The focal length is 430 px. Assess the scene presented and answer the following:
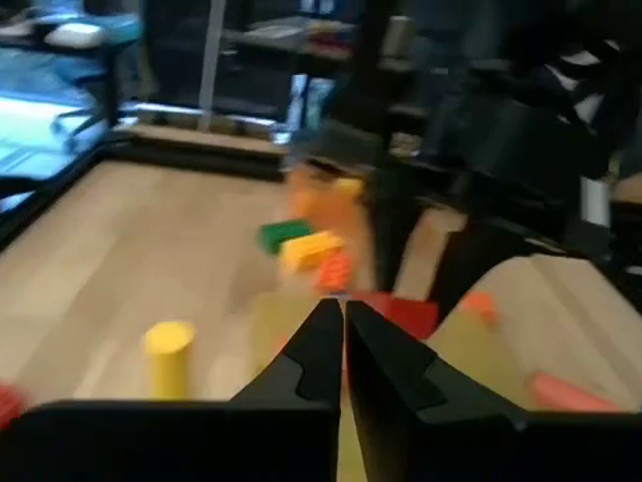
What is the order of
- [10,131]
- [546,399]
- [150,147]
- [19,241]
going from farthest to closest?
[10,131]
[150,147]
[19,241]
[546,399]

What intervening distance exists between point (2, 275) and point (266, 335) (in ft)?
0.898

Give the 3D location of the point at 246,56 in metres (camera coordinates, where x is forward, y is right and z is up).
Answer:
(0.983, -0.171, 0.421)

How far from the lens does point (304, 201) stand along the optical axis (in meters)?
0.559

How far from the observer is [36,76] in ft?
9.146

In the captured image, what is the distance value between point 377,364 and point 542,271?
56.5 centimetres

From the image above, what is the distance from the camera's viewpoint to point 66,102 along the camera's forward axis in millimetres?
2877

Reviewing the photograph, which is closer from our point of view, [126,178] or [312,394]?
[312,394]

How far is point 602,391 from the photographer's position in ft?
1.317

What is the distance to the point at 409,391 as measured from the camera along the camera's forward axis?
6.3 cm

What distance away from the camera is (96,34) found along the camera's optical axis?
166.2 centimetres

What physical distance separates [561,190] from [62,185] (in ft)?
1.817

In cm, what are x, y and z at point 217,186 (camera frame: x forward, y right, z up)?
(62.4, -15.2, 7.9)

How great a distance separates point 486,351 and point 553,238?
0.130m

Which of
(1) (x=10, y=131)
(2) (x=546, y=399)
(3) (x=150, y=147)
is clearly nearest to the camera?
(2) (x=546, y=399)

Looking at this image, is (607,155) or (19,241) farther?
(19,241)

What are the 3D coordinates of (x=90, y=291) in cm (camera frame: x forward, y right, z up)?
(39.8, -22.1, -4.8)

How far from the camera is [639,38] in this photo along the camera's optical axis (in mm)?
199

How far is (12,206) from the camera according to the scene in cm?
47.6

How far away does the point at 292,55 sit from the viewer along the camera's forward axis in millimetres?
948

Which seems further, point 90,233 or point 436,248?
point 436,248

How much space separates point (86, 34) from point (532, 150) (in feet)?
6.248

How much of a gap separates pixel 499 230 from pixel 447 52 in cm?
10.6
